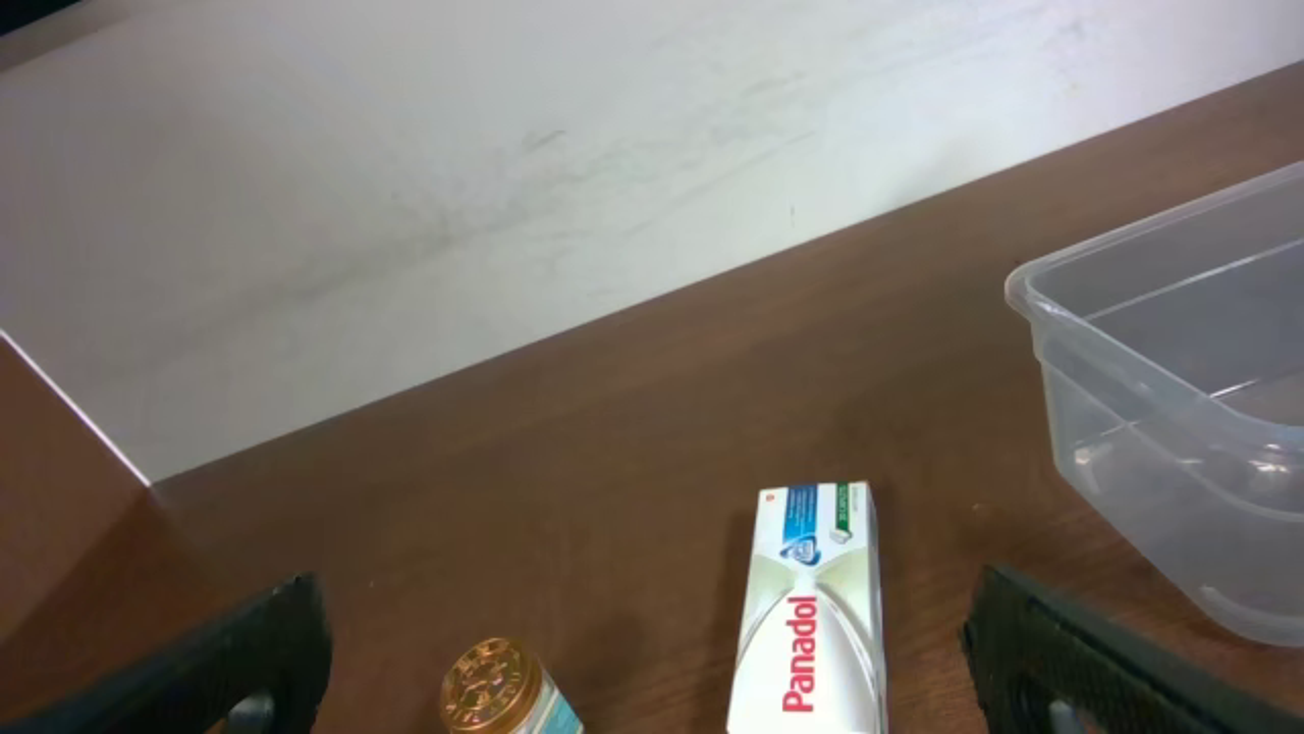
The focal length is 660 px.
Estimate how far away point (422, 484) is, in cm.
48.8
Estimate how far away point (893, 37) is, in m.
0.548
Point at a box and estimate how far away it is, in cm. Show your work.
Position in the image: (807, 671)
Edge pixels: (744, 607), (879, 607)
Size in the image = 879 - 744 = 135 px
Actual size ~ 5.1 cm
Depth = focal length * actual size / size in the image = 660 * 5.1 / 135 = 24.9 cm
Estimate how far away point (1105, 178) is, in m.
0.525
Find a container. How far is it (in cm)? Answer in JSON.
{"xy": [500, 696], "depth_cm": 22.9}
